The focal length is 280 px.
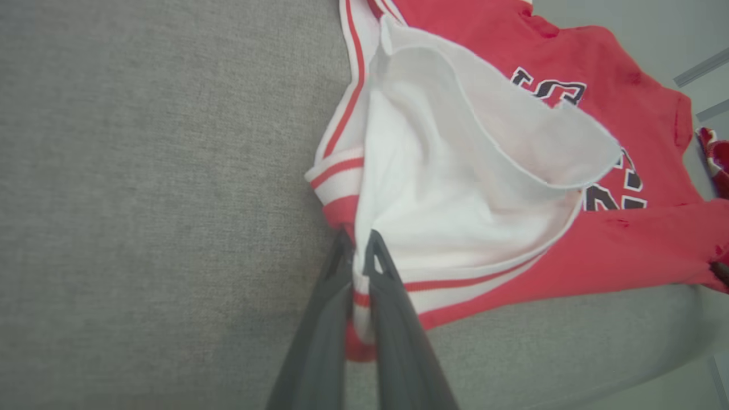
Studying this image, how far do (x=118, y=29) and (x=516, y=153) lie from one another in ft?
0.632

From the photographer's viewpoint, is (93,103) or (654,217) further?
(654,217)

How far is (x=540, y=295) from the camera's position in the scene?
16.8 centimetres

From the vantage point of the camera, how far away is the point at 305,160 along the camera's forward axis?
0.442 ft

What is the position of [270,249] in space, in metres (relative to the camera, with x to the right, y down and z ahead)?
(-0.041, 0.015, 0.119)

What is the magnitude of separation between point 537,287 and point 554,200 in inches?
2.54

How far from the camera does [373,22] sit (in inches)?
6.91

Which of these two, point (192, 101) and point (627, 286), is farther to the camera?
point (627, 286)

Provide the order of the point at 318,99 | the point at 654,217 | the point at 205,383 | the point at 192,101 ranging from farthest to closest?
the point at 654,217 → the point at 318,99 → the point at 192,101 → the point at 205,383

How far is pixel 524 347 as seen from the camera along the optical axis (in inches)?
6.41

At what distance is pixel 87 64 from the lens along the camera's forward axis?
0.111 metres

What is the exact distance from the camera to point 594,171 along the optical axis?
0.120m

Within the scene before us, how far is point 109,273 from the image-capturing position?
0.312ft

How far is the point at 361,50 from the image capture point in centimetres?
16.3

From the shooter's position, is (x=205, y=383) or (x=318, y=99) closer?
(x=205, y=383)

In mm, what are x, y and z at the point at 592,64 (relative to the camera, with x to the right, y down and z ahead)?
(204, -134, 243)

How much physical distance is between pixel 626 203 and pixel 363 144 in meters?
0.253

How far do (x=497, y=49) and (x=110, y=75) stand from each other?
0.242 m

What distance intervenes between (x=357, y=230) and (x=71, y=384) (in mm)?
110

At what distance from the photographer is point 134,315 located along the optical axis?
95 mm

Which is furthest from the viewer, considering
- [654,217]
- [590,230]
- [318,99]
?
[654,217]

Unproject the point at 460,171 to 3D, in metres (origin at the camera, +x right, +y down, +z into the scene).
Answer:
(0.041, -0.018, 0.122)

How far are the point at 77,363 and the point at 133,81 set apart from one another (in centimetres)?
11.1
